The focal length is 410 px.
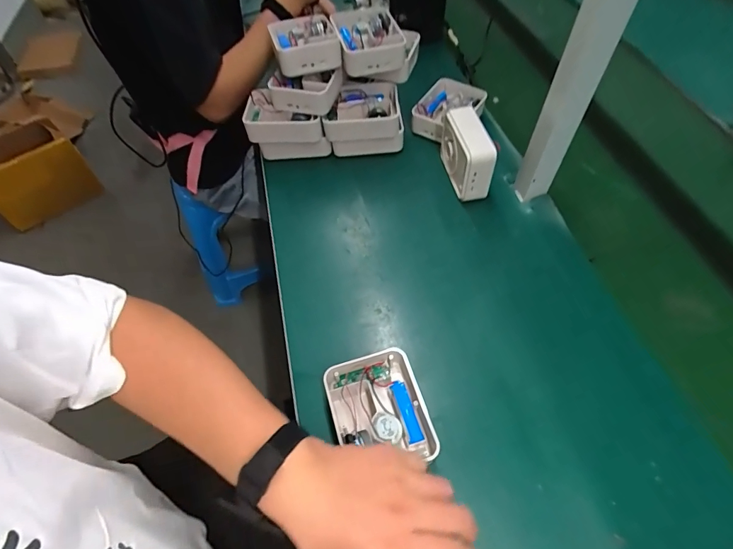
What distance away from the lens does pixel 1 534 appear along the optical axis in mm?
229

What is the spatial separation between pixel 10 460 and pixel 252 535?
35.0cm

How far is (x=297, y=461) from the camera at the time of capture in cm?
33.2

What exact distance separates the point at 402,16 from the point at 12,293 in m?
0.896

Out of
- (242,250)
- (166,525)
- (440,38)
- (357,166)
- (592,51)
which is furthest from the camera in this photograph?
(242,250)

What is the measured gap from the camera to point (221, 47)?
0.758 m

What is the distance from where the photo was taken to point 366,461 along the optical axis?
0.347 m

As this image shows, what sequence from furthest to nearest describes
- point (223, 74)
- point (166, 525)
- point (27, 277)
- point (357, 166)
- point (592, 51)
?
point (223, 74) → point (357, 166) → point (592, 51) → point (166, 525) → point (27, 277)

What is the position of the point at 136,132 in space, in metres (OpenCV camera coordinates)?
(-0.562, -0.346, 1.002)

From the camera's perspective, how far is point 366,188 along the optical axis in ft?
2.488

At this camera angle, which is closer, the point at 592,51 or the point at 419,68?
the point at 592,51

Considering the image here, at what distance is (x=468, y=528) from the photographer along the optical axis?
13.14 inches

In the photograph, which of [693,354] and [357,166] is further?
[357,166]

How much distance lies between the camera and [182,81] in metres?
0.869

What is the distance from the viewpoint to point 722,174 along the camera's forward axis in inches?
29.15

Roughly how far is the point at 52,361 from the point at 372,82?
24.84 inches

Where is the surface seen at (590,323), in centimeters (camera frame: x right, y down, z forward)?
(29.8, 6.6, 54.7)

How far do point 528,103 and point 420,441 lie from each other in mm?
813

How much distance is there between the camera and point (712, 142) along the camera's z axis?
0.749 m

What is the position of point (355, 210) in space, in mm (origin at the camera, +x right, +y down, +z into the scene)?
(-20, -118, 757)

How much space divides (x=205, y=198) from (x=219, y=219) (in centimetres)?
12.6

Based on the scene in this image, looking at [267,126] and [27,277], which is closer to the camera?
[27,277]

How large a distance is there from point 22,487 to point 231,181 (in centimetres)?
81.1
